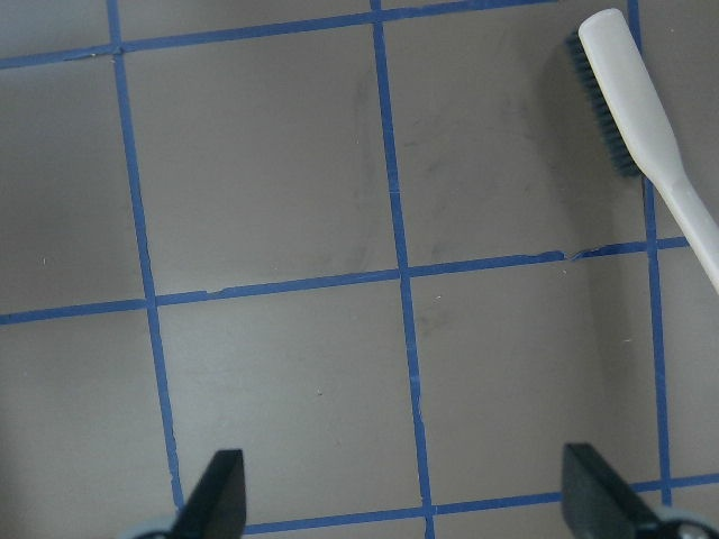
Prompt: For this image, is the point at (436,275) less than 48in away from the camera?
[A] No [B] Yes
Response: [B]

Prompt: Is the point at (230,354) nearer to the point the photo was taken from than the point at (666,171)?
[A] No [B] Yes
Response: [A]

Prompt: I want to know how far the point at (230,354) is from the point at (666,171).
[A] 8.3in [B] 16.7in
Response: [B]

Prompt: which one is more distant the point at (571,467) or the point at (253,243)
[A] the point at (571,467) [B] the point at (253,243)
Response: [B]

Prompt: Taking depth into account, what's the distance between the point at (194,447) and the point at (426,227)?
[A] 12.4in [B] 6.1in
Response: [A]

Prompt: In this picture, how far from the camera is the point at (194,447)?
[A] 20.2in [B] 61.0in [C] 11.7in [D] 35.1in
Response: [A]

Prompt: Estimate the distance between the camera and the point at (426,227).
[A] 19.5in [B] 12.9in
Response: [A]

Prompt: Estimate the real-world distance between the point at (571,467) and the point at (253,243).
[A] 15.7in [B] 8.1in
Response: [A]

